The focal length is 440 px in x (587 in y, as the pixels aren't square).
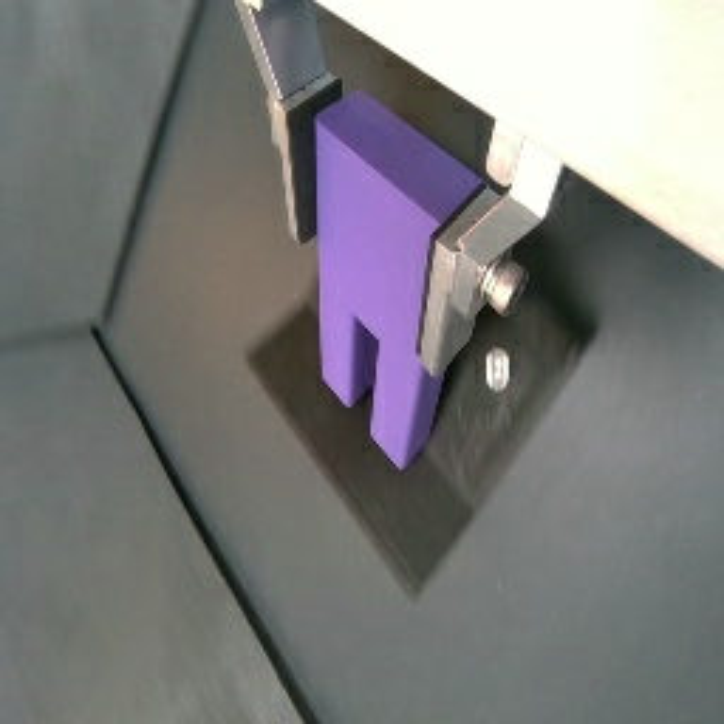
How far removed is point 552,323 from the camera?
177 millimetres

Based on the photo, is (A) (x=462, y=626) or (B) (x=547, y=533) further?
(A) (x=462, y=626)

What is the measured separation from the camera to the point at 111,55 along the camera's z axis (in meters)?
0.279

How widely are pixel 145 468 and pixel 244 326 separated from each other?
0.387 ft

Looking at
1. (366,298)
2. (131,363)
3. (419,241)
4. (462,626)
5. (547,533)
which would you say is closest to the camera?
(419,241)

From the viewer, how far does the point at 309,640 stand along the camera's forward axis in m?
0.266

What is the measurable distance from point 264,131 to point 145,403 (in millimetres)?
183

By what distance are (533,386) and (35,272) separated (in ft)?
1.164

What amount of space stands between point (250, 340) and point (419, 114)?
0.140 metres

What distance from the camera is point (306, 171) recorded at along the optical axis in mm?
144

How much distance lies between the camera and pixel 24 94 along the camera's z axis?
28.4 cm

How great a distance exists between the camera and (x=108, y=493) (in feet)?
1.019

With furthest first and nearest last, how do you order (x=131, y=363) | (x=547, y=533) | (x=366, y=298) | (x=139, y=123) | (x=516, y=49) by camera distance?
(x=131, y=363) → (x=139, y=123) → (x=547, y=533) → (x=366, y=298) → (x=516, y=49)

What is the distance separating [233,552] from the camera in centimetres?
29.6

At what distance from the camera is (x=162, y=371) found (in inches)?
12.76

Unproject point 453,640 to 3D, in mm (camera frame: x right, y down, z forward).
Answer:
(49, 103, 216)

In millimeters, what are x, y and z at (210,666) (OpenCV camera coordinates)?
(-88, 140, 269)

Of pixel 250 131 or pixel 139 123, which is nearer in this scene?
pixel 250 131

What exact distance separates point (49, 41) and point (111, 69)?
3.6cm

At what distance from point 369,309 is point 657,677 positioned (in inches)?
6.18

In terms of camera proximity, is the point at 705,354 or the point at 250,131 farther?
the point at 250,131

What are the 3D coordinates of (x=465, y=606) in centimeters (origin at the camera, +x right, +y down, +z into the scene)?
(5.4, 8.9, 21.2)

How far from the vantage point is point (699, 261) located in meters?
0.157
